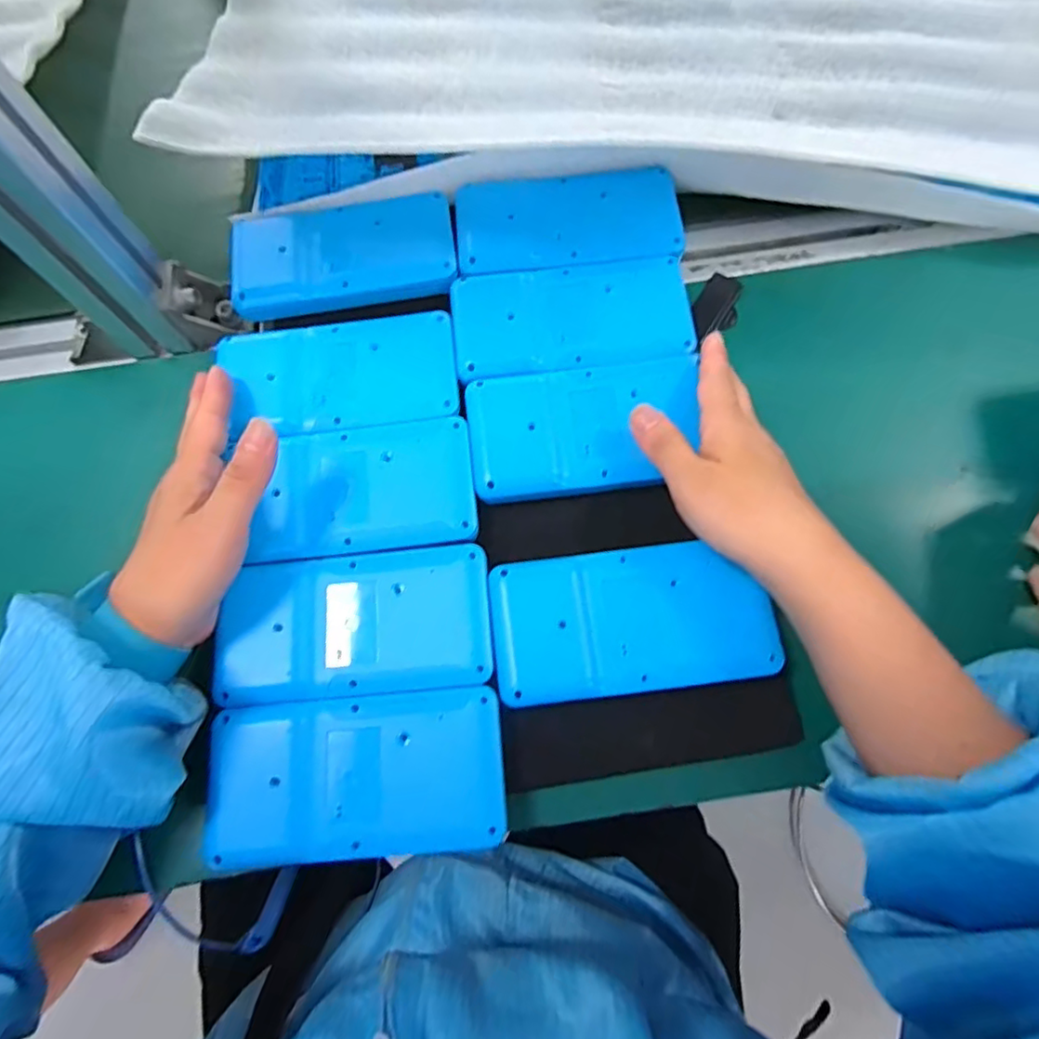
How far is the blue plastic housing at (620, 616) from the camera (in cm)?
29.8
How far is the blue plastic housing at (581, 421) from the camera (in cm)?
32.8
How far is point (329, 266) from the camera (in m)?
0.366
